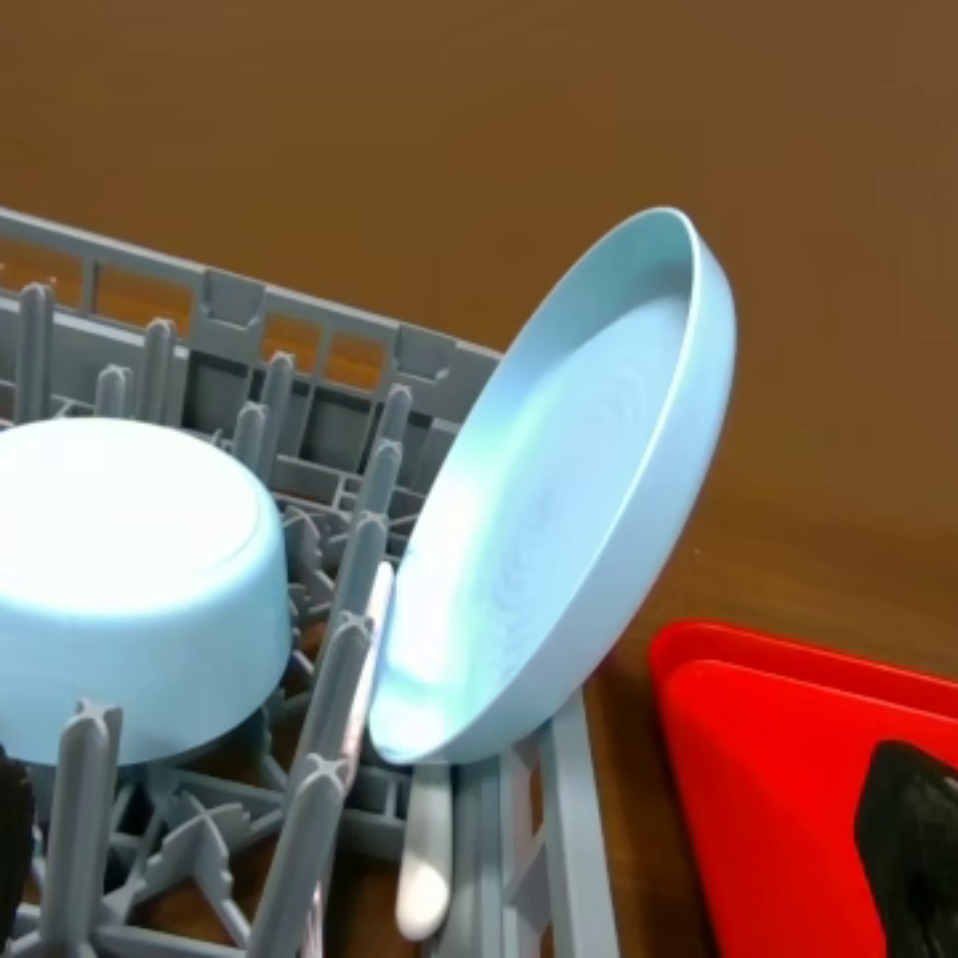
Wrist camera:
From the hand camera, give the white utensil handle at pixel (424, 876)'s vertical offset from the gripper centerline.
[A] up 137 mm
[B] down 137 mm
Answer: B
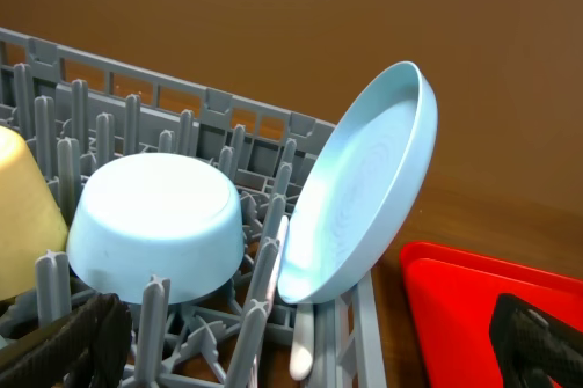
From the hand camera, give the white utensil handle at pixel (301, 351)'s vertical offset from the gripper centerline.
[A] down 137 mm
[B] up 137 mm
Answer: A
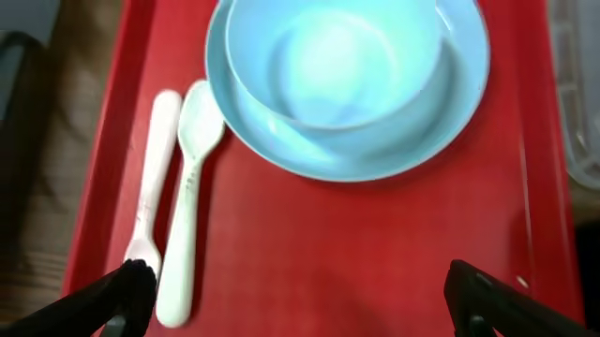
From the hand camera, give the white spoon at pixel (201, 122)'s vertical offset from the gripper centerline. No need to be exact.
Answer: up 10 mm
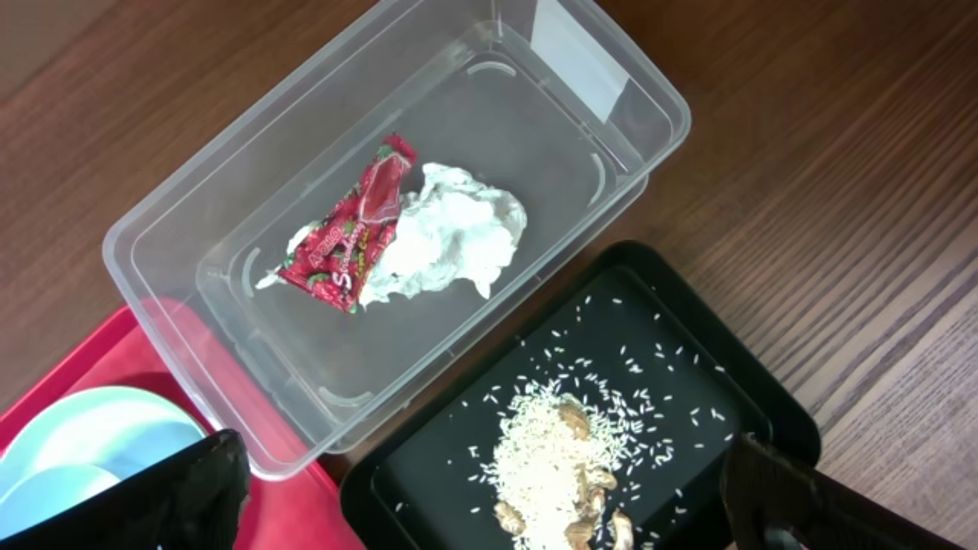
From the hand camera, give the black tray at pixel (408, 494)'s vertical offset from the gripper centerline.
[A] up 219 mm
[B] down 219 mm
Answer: B
